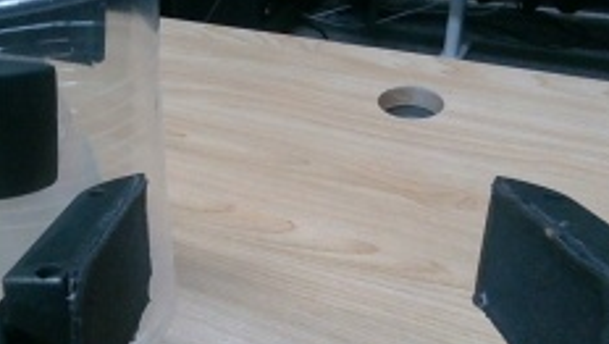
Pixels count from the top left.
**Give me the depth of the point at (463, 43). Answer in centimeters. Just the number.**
183.9

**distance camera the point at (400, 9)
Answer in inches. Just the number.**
85.1

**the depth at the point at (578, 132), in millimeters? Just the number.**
411

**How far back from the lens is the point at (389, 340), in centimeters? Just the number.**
27.2

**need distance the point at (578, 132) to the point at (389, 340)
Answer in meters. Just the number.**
0.230

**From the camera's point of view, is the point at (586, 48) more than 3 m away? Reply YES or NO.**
NO.

